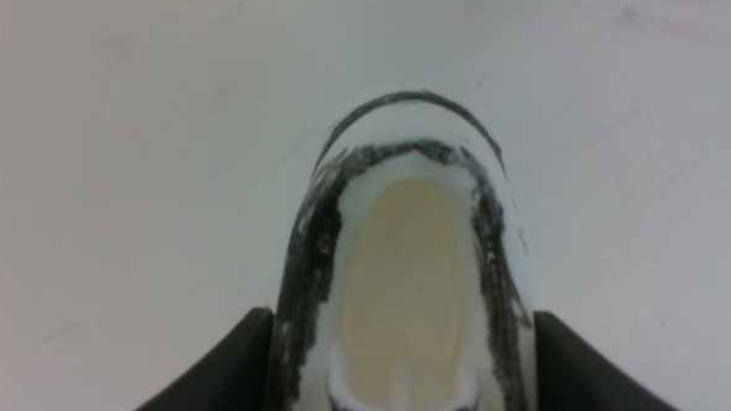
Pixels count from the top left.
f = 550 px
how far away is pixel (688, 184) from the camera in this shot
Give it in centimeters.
The camera is 19.3 cm from pixel (688, 184).
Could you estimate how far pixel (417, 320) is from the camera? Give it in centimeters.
Approximately 13.3 cm.
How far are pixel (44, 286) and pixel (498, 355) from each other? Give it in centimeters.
About 18.5 cm, straight-line.
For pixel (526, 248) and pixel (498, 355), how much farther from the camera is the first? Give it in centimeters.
That's about 8.2 cm.
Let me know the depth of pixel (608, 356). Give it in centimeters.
It's 20.3 cm away.
